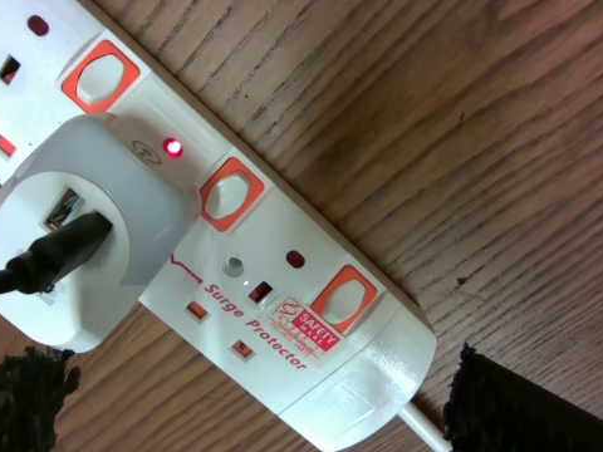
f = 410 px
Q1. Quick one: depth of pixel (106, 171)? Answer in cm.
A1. It's 9.5 cm away.

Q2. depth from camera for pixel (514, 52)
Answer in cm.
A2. Pixel (514, 52) sits about 13.9 cm away.

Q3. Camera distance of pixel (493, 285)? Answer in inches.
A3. Estimated at 6.5 in.

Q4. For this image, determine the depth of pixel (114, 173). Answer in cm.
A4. It's about 9.5 cm away.

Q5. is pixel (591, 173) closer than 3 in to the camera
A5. no

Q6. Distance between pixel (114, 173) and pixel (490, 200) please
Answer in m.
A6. Around 0.128 m.

